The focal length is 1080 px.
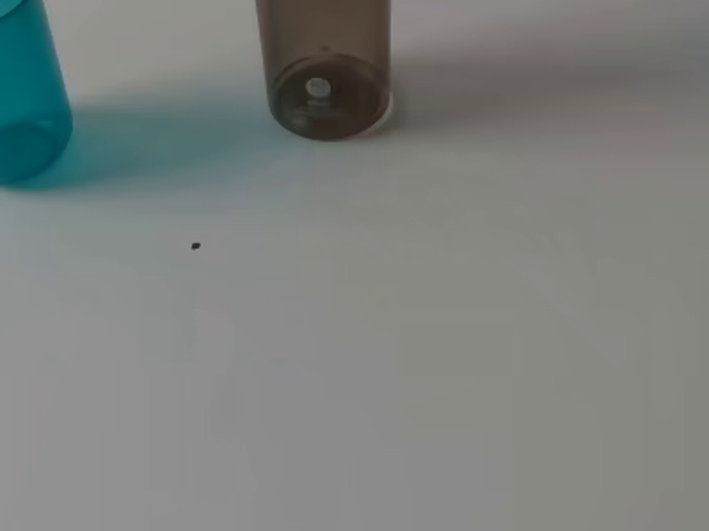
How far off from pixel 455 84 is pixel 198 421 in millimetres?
235

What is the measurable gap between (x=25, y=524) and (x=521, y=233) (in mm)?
244

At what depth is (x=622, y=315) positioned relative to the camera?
1.508 ft

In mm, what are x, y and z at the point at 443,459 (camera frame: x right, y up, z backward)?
(33, -73, -413)

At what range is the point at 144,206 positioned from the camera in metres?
0.508

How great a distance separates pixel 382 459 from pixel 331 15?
0.197 metres

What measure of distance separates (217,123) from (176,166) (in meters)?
0.035

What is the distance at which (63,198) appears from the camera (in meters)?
0.512

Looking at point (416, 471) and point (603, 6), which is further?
point (603, 6)

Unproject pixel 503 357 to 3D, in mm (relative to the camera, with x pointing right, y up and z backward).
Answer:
(60, -37, -445)

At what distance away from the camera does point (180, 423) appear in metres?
0.425

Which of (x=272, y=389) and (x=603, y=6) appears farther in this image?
(x=603, y=6)

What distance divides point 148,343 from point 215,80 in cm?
17.3

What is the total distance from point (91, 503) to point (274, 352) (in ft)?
0.313

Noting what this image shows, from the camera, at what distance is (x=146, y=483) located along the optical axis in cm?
40.6

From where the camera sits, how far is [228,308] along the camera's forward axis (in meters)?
0.465

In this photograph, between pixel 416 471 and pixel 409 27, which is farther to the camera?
pixel 409 27

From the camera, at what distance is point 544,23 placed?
592 mm

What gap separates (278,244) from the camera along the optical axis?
49.1 centimetres

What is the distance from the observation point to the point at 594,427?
42.2 cm

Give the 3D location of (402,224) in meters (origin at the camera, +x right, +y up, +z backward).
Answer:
(0.022, 0.019, -0.499)
